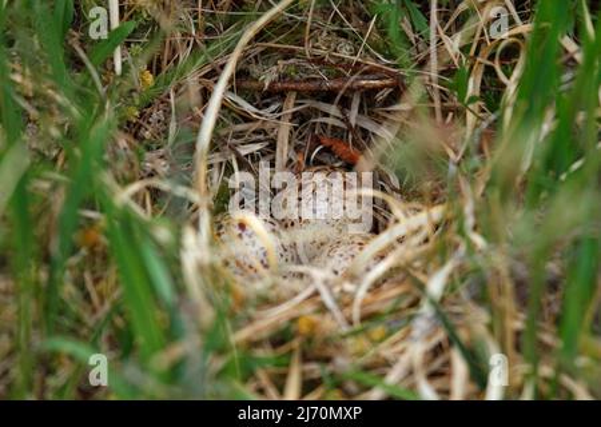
- How far is the brown spotted egg @ (323, 211) to the brown stick @ (321, 84) in meters? Answer in JSON.
- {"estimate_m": 0.069}
- From where this photo was taken, how far away is the brown spotted egg @ (323, 211) in meters? Answer in JSON.
- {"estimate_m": 0.528}
- please estimate depth for the brown stick @ (321, 84)
Use meters. Answer in JSON.
- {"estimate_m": 0.577}
- Report the point-to-point distance between the spot at pixel (309, 256) and the spot at pixel (278, 292). Use meters. Answer in JSON.
- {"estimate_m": 0.068}
- Depth to the spot at pixel (274, 328), please. Use meters. Answer in JSON.
- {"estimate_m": 0.438}
- Estimate how far from the lens the spot at pixel (278, 292) is. Use meters. Answer in JSON.
- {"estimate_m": 0.452}
- Depth reading at the spot at pixel (309, 256) in meters? Answer in JSON.
- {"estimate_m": 0.519}
- In this picture, how far from the camera is the spot at pixel (123, 70) in meters? Answer in JSON.
- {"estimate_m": 0.568}
